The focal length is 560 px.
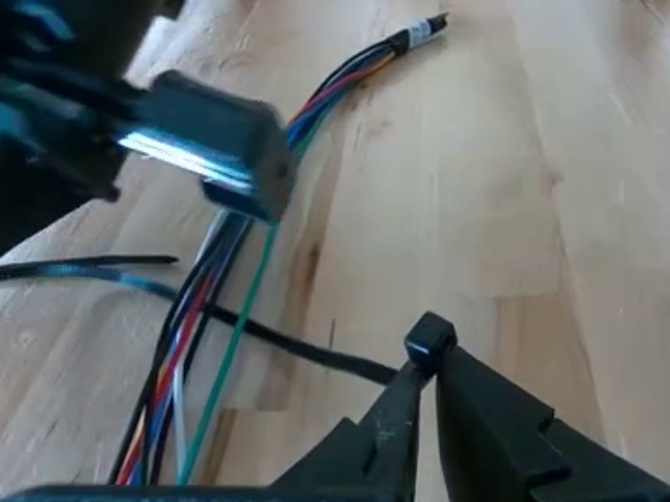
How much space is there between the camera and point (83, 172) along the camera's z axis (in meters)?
0.169

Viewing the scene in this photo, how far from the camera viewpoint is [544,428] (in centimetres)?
6.9

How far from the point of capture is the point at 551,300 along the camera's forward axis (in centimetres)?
18.4

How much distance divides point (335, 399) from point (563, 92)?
0.204 metres

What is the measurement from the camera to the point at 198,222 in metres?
0.238

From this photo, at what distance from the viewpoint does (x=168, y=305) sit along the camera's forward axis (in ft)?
0.675

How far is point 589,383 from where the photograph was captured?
0.159 meters

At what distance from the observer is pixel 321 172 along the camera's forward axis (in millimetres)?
254

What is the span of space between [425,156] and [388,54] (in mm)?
101

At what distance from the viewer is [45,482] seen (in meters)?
0.166

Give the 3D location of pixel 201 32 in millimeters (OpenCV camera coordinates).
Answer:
(-89, -147, 389)

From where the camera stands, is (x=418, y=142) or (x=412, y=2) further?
(x=412, y=2)

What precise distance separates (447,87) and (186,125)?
0.188 meters

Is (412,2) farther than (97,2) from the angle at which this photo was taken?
Yes

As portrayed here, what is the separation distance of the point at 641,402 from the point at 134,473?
0.476 ft

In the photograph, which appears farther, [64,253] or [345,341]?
[64,253]

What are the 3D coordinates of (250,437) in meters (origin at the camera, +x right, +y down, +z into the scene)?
(-0.024, 0.054, 0.162)

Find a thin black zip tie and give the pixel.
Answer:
(270, 334)

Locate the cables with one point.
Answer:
(213, 272)
